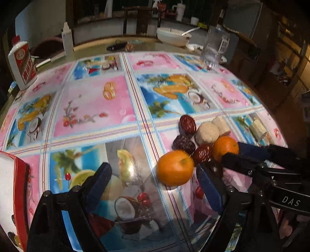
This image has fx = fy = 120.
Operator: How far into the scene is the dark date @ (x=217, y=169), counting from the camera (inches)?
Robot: About 4 in
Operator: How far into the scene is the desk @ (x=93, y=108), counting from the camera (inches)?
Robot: About 6 in
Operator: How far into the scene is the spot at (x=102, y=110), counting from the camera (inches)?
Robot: About 6 in
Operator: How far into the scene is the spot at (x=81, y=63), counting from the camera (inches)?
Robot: About 10 in
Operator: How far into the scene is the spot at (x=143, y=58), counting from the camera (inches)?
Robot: About 11 in
